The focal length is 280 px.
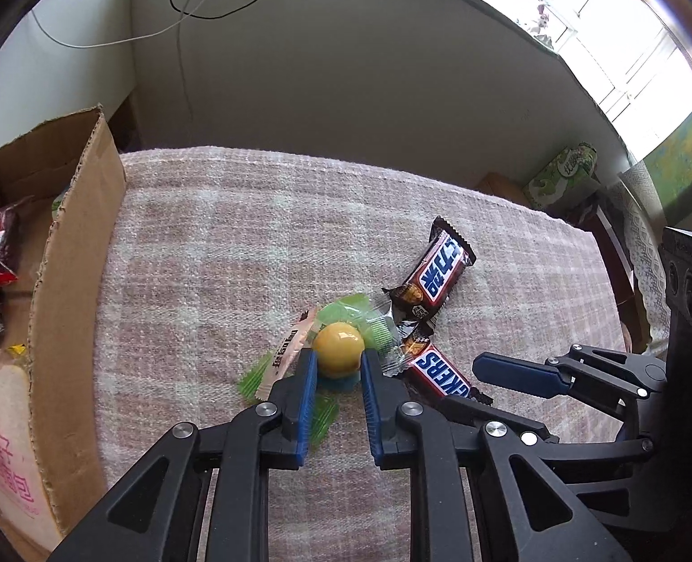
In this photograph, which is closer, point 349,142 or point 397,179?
point 397,179

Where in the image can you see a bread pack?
[7,418]

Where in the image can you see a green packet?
(564, 171)

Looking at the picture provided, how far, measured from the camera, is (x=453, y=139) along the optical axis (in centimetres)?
60.5

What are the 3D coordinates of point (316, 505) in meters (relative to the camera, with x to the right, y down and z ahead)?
(-0.014, 0.114, 0.105)

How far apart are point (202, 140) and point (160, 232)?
0.515 m

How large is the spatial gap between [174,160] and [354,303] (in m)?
0.158

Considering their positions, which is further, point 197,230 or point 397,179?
point 397,179

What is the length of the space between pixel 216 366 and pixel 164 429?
4.5 cm

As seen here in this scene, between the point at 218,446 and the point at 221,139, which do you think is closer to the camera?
the point at 218,446

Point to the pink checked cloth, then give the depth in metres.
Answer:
[236, 238], 0.149 metres

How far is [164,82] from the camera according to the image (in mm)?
350

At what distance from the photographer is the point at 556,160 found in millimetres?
612

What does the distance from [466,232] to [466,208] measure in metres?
0.029

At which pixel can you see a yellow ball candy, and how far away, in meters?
(337, 350), 0.124 meters

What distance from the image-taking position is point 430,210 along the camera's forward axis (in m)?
0.205

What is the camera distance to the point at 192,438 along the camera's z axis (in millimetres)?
59

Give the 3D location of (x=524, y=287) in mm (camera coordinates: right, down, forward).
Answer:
(159, 6, 209)

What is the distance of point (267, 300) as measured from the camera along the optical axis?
14.1 centimetres

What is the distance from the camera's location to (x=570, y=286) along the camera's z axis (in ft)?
0.798

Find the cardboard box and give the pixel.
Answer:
(70, 274)

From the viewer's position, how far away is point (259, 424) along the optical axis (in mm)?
69
